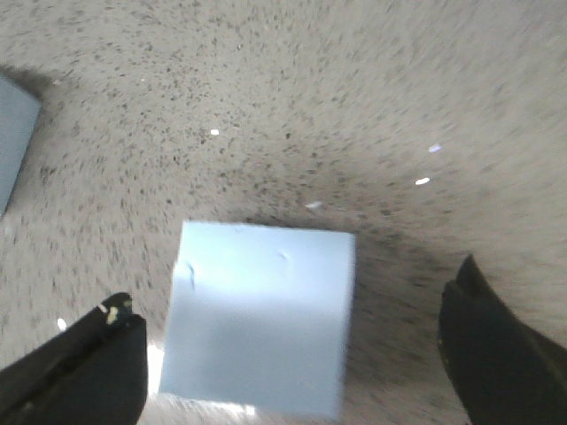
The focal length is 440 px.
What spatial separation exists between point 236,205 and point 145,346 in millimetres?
100

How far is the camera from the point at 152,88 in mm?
221

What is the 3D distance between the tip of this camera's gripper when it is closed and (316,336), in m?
0.028

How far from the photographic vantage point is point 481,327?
9.3 cm

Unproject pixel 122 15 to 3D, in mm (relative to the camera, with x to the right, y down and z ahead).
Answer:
(-82, -97, 228)

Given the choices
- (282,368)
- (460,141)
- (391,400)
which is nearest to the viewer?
(282,368)

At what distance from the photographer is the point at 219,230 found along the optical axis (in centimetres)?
14.6

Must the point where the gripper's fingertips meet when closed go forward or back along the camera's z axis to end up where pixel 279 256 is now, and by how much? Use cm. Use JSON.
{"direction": "forward", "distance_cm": 2.8}

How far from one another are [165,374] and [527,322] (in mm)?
160

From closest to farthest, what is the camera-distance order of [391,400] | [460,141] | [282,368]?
[282,368]
[391,400]
[460,141]

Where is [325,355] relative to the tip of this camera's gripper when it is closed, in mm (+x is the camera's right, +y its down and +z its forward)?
(11, 17, 23)

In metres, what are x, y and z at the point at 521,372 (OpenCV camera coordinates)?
(0.043, 0.031, 0.079)

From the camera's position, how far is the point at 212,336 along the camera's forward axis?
0.140 meters

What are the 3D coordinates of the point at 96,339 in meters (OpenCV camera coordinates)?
(-0.038, 0.028, 0.091)

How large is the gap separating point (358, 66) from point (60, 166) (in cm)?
15.5

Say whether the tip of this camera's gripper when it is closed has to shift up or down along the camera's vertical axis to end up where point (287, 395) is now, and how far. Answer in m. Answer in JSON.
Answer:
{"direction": "down", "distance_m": 0.028}

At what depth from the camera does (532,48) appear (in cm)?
22.4

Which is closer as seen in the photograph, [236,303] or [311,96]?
[236,303]

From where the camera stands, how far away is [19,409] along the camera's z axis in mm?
67

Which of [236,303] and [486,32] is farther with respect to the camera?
[486,32]

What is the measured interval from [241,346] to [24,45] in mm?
194

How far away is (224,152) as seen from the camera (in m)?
0.214

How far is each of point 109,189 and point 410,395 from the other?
167 millimetres

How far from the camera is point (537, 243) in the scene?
206 millimetres

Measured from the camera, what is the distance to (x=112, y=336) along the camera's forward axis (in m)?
0.098

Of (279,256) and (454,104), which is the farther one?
(454,104)

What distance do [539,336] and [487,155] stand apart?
0.146m
